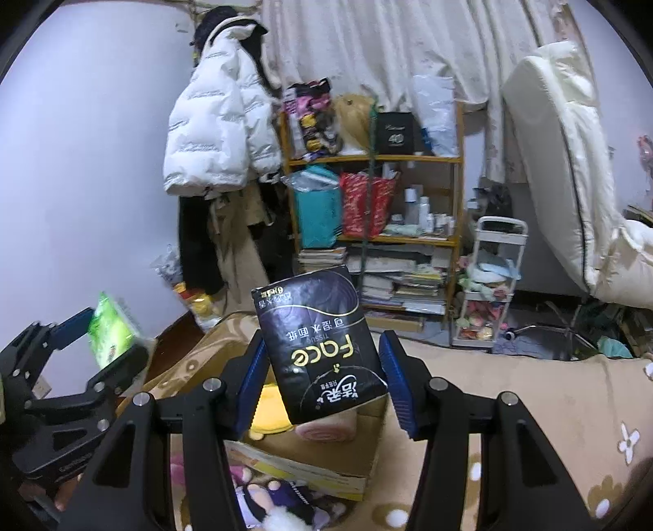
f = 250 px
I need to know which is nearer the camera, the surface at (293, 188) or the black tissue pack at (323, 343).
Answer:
The black tissue pack at (323, 343).
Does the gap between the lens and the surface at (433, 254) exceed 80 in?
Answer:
Nope.
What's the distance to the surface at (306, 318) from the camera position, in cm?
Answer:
10.5 cm.
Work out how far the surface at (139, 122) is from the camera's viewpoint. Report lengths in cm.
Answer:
78.4 cm.
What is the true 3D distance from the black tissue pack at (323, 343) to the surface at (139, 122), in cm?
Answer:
132.9 cm.
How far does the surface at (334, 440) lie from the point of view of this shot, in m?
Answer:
0.286 m.
